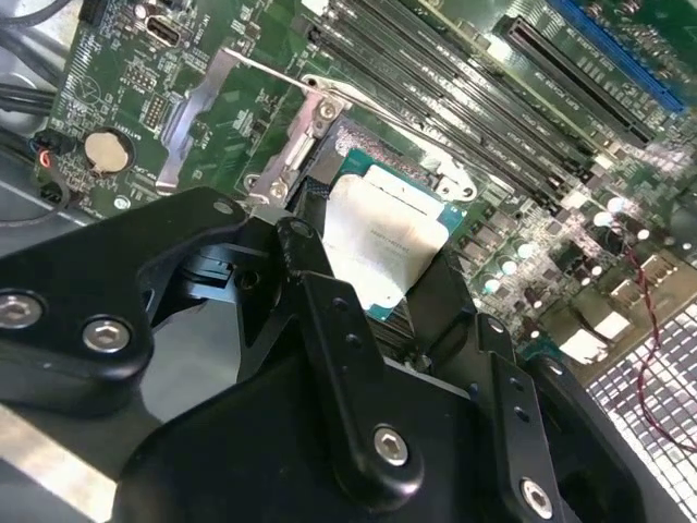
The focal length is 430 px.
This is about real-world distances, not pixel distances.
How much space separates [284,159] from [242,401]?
15.3 cm

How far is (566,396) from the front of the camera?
0.350 ft

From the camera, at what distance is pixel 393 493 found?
2.34 inches

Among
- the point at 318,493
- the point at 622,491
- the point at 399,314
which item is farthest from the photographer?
the point at 399,314

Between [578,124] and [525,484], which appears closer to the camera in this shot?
[525,484]

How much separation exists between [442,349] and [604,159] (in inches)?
5.21

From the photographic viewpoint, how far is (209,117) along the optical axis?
204mm

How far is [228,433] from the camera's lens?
63 millimetres

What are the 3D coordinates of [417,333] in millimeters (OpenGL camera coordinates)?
(24, -26, -146)

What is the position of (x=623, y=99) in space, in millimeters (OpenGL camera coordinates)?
(131, 75, -203)

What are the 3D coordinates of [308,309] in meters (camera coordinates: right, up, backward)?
(-0.008, -0.010, -0.086)

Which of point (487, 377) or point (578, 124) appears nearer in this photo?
point (487, 377)

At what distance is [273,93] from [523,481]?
182 mm

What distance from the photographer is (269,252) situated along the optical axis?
112 mm

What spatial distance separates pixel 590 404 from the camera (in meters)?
0.107

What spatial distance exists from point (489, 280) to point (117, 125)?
0.208 metres

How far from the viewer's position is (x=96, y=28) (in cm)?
18.6

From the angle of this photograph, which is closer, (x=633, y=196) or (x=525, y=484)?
(x=525, y=484)

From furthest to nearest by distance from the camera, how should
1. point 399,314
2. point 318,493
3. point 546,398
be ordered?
1. point 399,314
2. point 546,398
3. point 318,493

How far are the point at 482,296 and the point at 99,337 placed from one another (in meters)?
0.225

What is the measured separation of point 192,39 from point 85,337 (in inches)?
6.66

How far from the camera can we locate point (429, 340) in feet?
0.452

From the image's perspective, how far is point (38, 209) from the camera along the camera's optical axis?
213 millimetres
